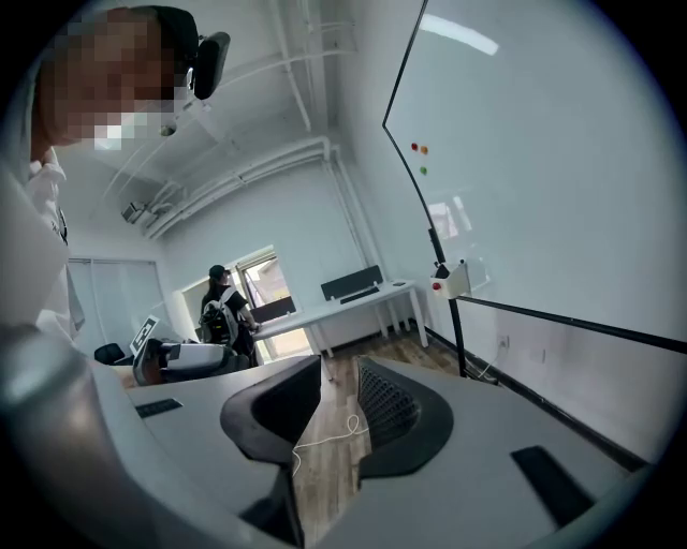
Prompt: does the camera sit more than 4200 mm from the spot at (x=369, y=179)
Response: no

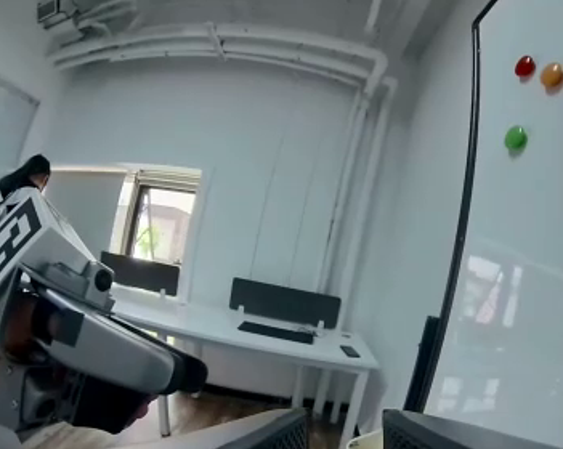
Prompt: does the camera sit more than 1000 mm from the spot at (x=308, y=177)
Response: yes

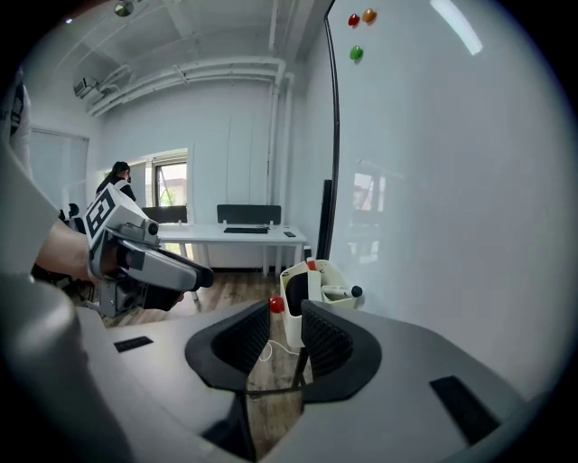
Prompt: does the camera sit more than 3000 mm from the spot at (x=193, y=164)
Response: no

